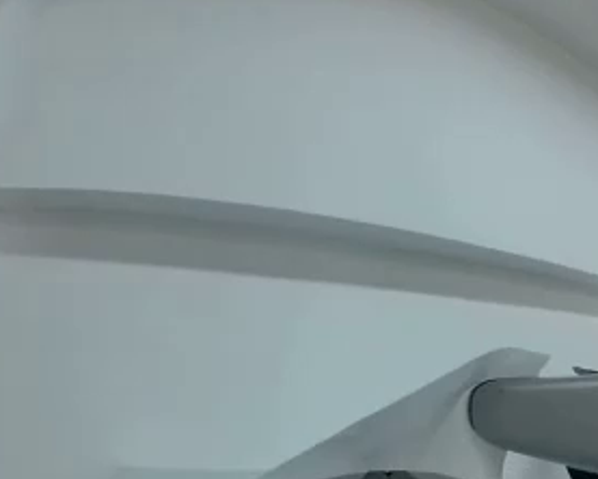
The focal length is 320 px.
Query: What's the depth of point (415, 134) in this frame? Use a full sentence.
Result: The camera is separated from point (415, 134) by 104.7 centimeters.
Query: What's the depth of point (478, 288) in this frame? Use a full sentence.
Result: The camera is separated from point (478, 288) by 104.0 centimeters.
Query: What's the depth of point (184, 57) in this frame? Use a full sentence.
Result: The camera is separated from point (184, 57) by 102.4 centimeters.
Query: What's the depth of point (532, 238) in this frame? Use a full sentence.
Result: The camera is separated from point (532, 238) by 98.3 centimeters.
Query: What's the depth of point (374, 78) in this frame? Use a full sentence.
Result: The camera is separated from point (374, 78) by 110.3 centimeters.
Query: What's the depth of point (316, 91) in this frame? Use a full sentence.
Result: The camera is separated from point (316, 91) by 104.2 centimeters.
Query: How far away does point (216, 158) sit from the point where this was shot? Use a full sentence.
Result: From the viewpoint of this photo, point (216, 158) is 91.6 centimeters away.
